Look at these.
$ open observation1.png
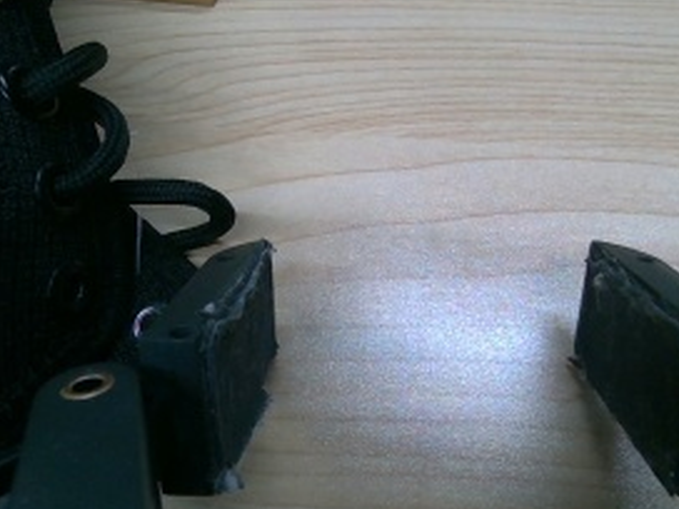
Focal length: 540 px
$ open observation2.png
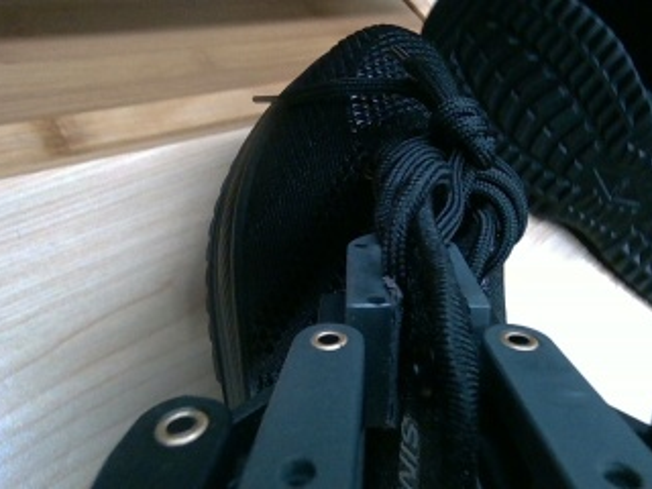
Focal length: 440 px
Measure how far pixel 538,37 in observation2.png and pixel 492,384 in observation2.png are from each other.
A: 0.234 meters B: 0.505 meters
A
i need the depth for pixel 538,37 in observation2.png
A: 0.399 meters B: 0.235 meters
B
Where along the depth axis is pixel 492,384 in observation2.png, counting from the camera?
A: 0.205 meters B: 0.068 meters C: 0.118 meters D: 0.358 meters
B
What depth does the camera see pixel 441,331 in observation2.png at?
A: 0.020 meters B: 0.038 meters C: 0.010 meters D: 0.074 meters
D
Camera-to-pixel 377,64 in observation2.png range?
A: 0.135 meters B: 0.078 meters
A
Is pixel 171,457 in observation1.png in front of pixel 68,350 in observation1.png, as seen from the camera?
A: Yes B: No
A
